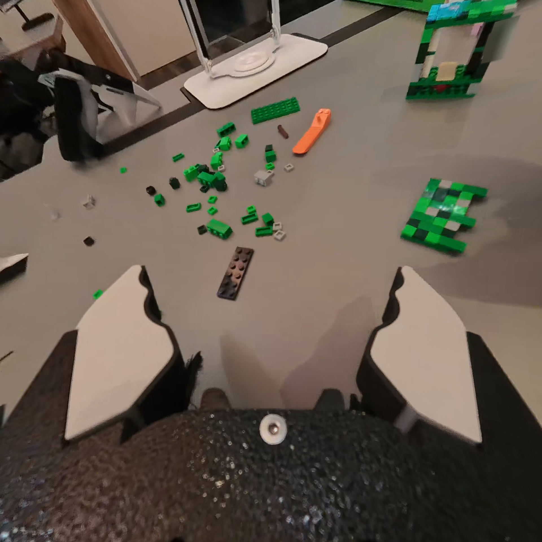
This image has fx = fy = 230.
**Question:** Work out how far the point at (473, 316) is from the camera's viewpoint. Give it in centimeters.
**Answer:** It's about 14.1 centimeters away.

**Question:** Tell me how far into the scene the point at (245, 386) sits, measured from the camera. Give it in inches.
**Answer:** Close to 5.8 inches.

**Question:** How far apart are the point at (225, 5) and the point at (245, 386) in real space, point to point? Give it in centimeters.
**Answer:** Roughly 421.8 centimeters.

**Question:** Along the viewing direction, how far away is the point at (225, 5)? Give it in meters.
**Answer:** It's 2.746 meters away.

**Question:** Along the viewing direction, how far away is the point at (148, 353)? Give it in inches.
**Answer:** Roughly 2.8 inches from the viewpoint.

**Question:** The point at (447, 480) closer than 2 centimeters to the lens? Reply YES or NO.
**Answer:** NO

